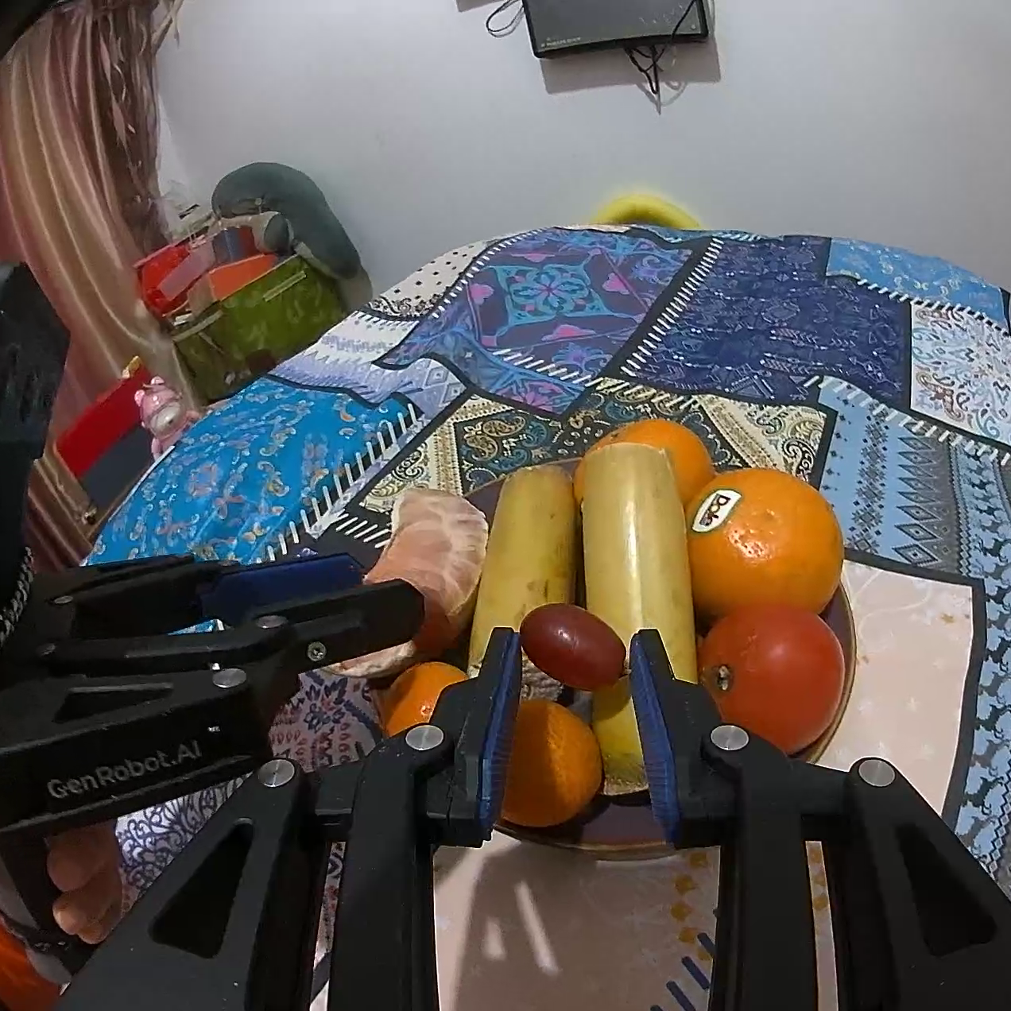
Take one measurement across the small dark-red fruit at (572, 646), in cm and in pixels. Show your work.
Physical span ≈ 1.8 cm
Edge pixels: (554, 678), (593, 614)
Span in pixels = sqrt((593 - 554)^2 + (678 - 614)^2) = 75 px
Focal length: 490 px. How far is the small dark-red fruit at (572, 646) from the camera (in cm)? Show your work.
Distance = focal length * physical span / span in pixels = 490 * 1.8 / 75 = 11.8 cm
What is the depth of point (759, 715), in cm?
12.5
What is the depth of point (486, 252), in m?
0.445
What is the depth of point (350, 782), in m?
0.069
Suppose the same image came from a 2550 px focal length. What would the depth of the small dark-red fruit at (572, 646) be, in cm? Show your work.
Distance = focal length * physical span / span in pixels = 2550 * 1.8 / 75 = 61.2 cm
